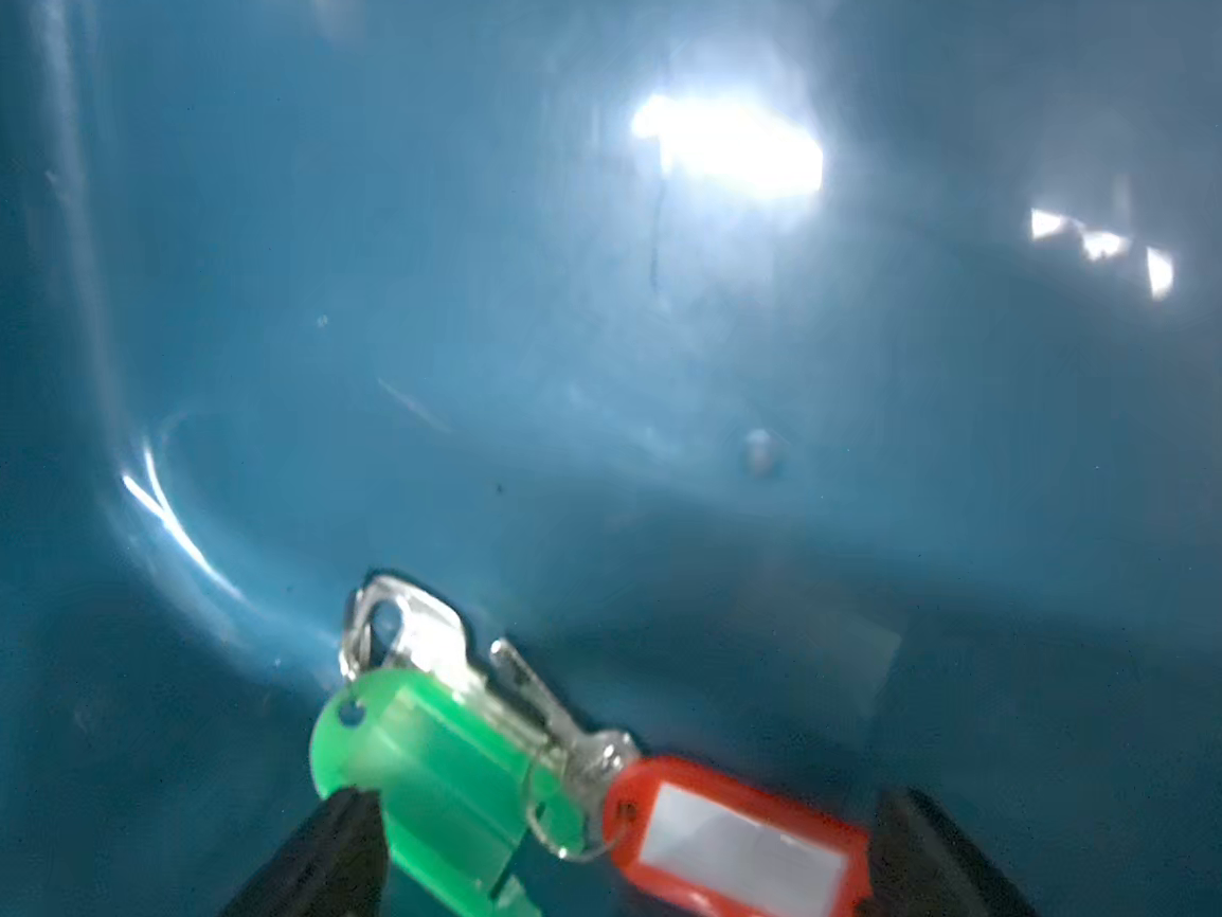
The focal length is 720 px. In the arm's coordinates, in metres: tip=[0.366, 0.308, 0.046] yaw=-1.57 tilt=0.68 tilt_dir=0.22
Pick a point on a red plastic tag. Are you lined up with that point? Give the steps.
Red plastic tag: at (744, 857)
Spot straight below the gripper: (645, 804)
Error right in the picture ≈ 0.015 m
Error up in the picture ≈ -0.007 m
Picture right, in the arm's axes = (cos(yaw), sin(yaw)) = (cos(-1.57), sin(-1.57)) = (0.001, -1.000)
Picture up, in the arm's axes = (-sin(yaw), cos(yaw)) = (1.000, 0.001)
Move = error right × picture right + error up × picture up = 0.015 × (0.001, -1.000) + (-0.007) × (1.000, 0.001) = (-0.007, -0.015) m
Target = tip + move = (0.366, 0.308) + (-0.007, -0.015) = (0.359, 0.293) m
Distance to move = √((-0.007)² + (-0.015)²) = 0.017 m
Lined up (within 0.02 m)? 0.017 < 0.02, so yes
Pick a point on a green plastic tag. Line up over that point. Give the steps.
Green plastic tag: at (421, 783)
Spot straight below the gripper: (645, 804)
Error right in the picture ≈ -0.032 m
Error up in the picture ≈ 0.003 m
Picture right, in the arm's axes = (cos(yaw), sin(yaw)) = (cos(-1.57), sin(-1.57)) = (0.001, -1.000)
Picture up, in the arm's axes = (-sin(yaw), cos(yaw)) = (1.000, 0.001)
Move = error right × picture right + error up × picture up = -0.032 × (0.001, -1.000) + 0.003 × (1.000, 0.001) = (0.003, 0.032) m
Target = tip + move = (0.366, 0.308) + (0.003, 0.032) = (0.369, 0.340) m
Distance to move = √(0.003² + 0.032²) = 0.032 m
Lined up to begin with (within 0.02 m)? 0.032 ≥ 0.02, so no
